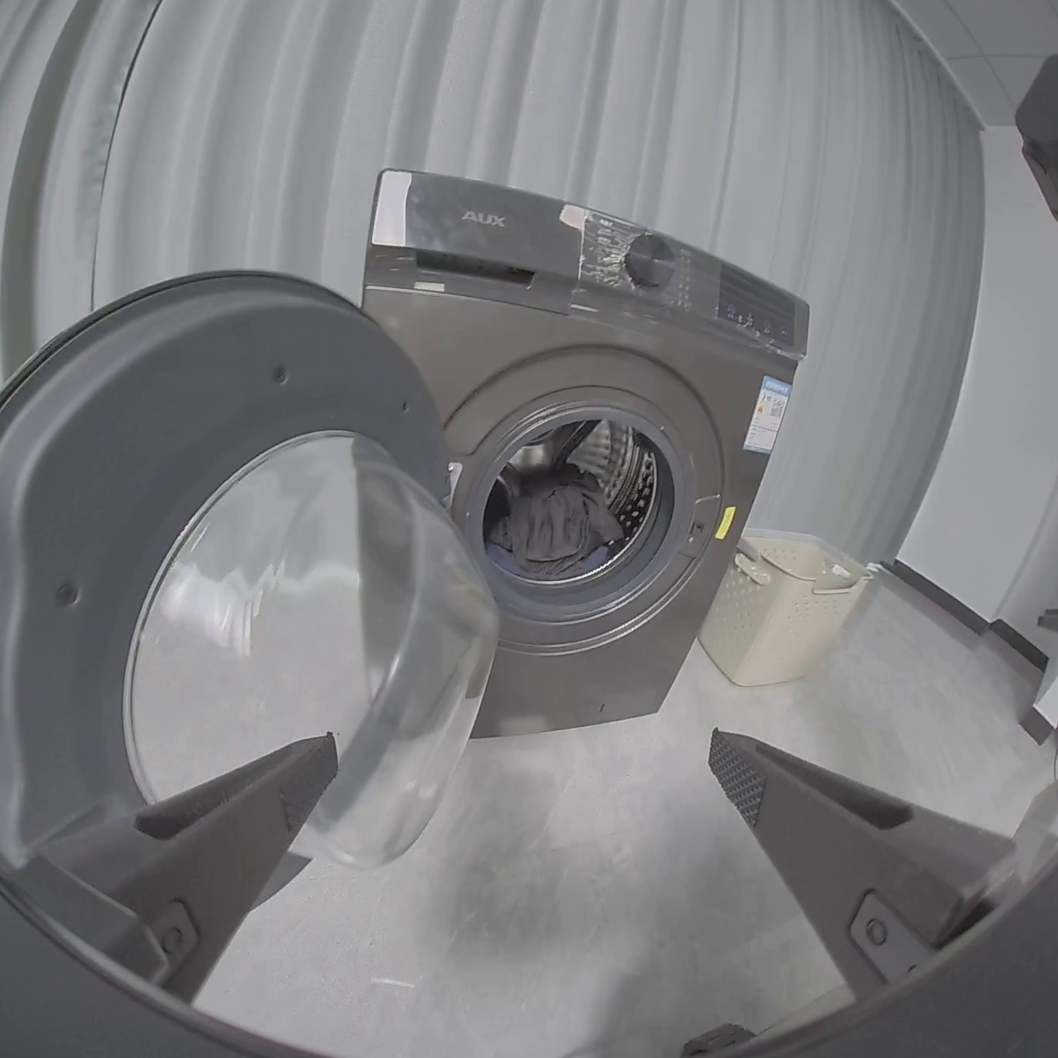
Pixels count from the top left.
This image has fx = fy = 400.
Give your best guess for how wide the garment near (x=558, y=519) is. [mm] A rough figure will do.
202 mm

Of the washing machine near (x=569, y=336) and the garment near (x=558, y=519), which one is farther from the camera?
The garment

